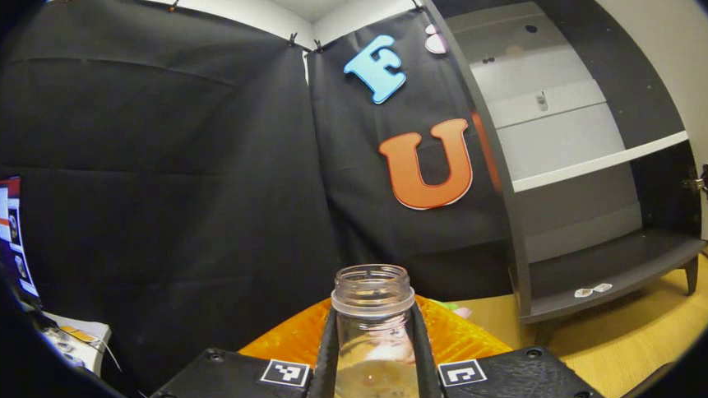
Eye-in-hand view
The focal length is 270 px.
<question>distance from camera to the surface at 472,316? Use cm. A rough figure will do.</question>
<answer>57</answer>
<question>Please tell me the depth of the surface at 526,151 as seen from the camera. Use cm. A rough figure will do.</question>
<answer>49</answer>
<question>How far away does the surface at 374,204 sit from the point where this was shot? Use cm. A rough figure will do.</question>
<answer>90</answer>
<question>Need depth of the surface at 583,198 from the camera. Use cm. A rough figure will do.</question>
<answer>40</answer>
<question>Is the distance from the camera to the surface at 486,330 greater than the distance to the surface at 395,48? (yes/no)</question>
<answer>No.</answer>
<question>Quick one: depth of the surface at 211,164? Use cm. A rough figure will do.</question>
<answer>74</answer>
